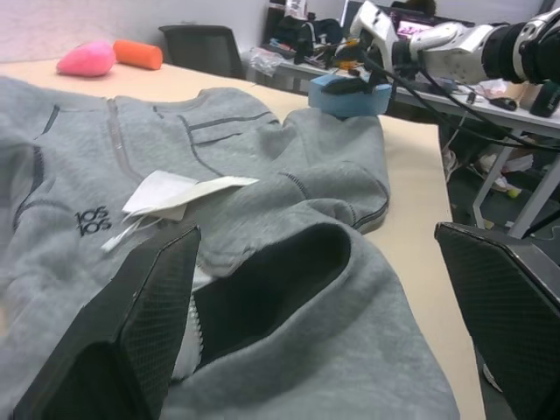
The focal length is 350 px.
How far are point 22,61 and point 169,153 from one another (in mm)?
482

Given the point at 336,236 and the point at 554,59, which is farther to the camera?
the point at 554,59

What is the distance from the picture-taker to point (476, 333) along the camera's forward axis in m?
0.08

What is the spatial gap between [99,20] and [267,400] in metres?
0.82

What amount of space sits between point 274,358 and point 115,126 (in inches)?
12.33

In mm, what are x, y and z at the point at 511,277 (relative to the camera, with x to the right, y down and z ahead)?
(47, 13, 69)

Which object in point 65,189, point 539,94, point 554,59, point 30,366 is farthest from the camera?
point 539,94

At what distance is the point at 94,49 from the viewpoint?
0.65m

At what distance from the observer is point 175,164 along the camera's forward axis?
338 mm

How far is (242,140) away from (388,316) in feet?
0.93

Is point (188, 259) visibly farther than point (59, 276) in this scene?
No

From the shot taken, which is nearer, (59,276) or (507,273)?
(507,273)

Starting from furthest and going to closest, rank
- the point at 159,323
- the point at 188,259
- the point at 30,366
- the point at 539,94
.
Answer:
the point at 539,94 → the point at 30,366 → the point at 188,259 → the point at 159,323

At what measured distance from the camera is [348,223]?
28.1 centimetres

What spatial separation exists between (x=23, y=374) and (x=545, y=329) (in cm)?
15.4

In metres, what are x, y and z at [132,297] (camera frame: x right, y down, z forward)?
(-0.026, 0.016, 0.062)

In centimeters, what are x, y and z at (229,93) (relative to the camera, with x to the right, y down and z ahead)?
(-7.4, -17.6, 51.4)

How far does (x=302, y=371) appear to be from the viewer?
16.3 cm

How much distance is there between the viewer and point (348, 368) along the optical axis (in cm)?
16.4

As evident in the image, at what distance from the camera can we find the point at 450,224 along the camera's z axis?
0.10 m

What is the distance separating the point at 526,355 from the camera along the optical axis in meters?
0.07

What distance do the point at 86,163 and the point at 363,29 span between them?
0.38m

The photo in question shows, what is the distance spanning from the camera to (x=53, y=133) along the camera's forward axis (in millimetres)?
343
